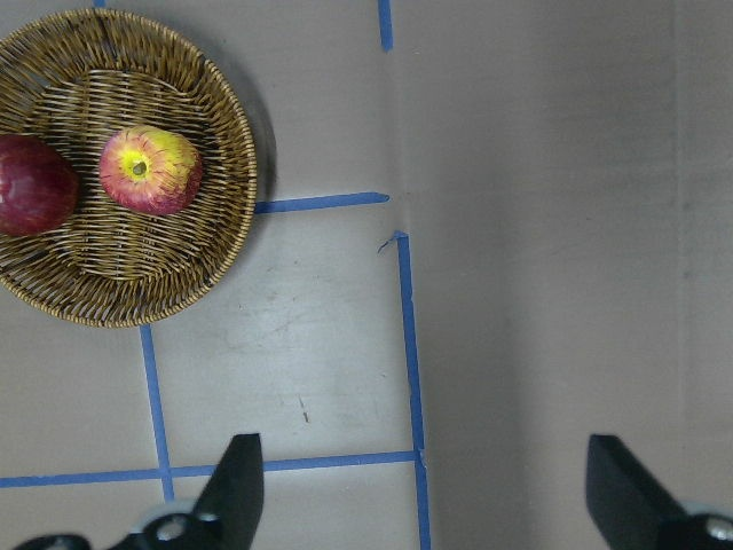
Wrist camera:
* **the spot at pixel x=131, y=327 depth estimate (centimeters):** 48
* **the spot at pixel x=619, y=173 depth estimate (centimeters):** 45
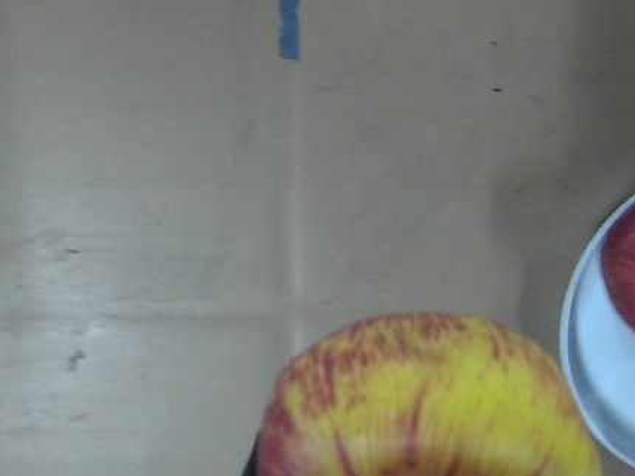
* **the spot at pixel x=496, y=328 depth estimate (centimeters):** 13
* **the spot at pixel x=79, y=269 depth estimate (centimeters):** 37
